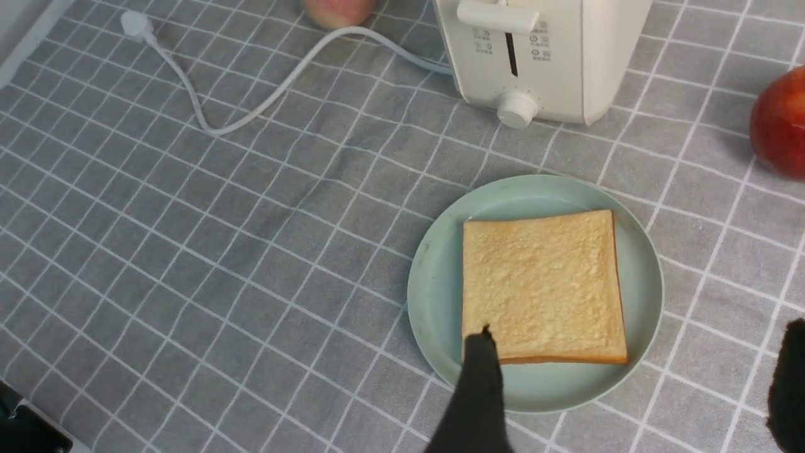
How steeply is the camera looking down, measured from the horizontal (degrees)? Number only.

58

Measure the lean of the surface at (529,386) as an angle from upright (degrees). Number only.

83

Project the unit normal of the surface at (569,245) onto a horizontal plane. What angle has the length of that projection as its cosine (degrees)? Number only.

89

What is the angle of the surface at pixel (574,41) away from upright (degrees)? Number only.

2

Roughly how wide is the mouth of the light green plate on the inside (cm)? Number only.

17.5

